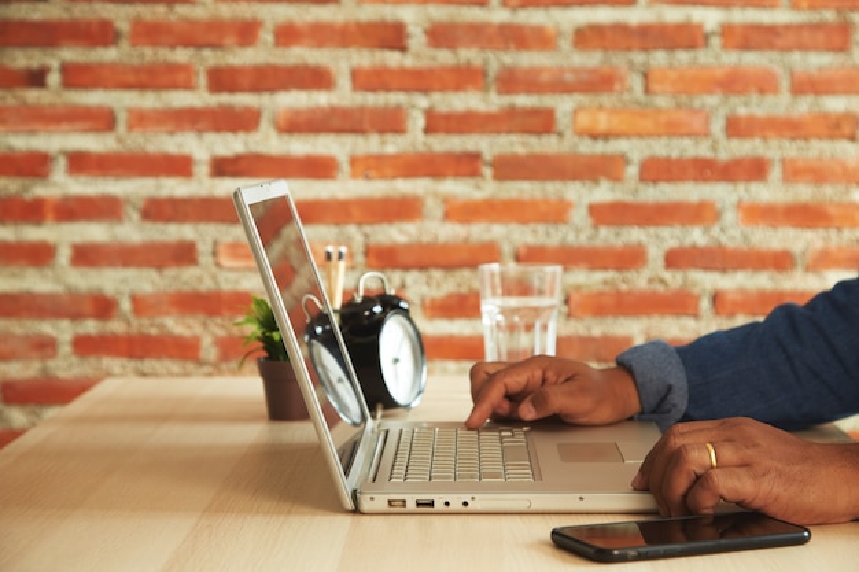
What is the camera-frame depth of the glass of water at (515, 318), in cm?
143.1
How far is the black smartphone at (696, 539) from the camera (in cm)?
81.4
